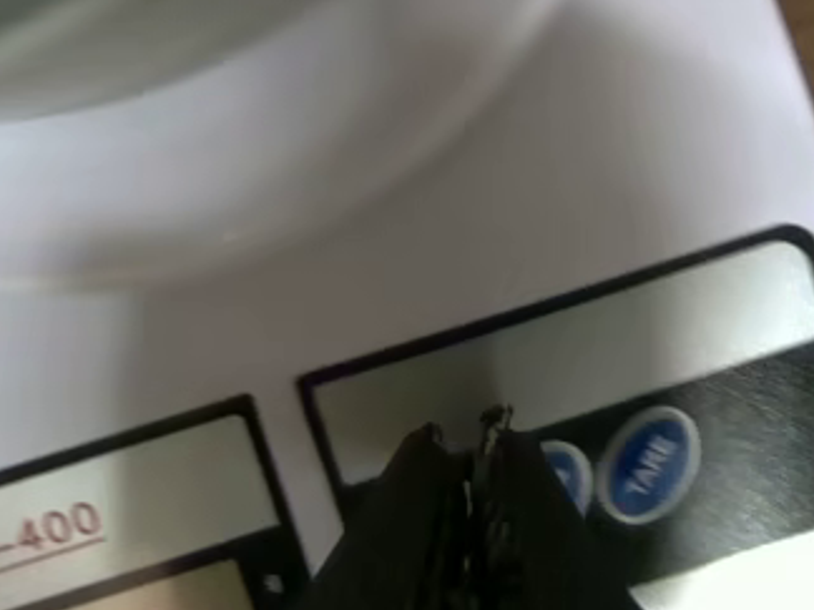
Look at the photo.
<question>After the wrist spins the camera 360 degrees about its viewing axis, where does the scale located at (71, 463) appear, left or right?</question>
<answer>left</answer>
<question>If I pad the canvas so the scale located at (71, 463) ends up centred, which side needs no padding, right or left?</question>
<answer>right</answer>
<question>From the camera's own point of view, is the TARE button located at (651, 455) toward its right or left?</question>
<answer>right</answer>
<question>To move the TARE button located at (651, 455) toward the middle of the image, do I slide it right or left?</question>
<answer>left</answer>
